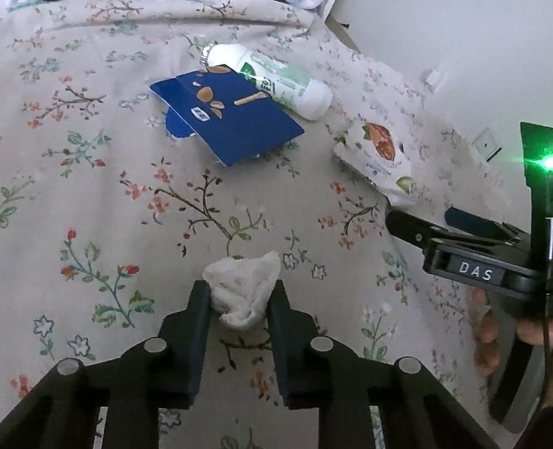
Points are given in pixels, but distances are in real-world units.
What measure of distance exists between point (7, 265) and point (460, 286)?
30.3 centimetres

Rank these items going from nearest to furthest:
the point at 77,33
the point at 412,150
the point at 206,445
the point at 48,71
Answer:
1. the point at 206,445
2. the point at 48,71
3. the point at 77,33
4. the point at 412,150

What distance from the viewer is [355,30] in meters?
1.46

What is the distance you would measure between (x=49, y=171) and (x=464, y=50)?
120.5cm

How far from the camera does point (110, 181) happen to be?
5.26 inches

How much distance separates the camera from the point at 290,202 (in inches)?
6.91

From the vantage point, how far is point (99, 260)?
111 mm

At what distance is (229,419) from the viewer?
0.10 meters

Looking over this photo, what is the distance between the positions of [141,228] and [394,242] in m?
0.16

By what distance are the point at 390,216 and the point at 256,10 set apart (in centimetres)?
25.8

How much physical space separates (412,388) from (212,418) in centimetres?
7.8

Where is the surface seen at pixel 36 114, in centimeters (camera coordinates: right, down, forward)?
(-15.5, -7.2, 13.3)

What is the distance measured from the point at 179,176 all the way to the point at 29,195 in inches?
3.34

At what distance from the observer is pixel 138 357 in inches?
2.69

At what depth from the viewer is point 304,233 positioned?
0.17 meters

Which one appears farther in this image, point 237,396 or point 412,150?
point 412,150

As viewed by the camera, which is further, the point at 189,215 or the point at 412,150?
the point at 412,150

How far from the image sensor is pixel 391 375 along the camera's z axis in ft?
0.23

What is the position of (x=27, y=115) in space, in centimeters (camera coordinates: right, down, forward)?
(-16.1, -7.2, 12.9)

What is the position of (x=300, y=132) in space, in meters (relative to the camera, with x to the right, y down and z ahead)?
(0.017, -0.061, 0.189)

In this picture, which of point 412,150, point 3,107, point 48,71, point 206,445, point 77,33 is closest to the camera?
point 206,445

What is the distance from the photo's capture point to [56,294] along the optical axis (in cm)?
9.5

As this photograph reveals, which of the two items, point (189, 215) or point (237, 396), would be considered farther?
point (189, 215)
